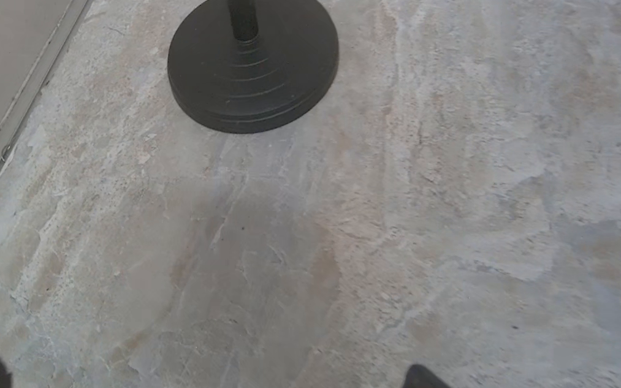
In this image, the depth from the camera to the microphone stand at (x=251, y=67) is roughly 245 millimetres.
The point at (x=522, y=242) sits 214 millimetres from the camera.
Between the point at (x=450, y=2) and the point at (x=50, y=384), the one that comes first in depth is the point at (x=50, y=384).
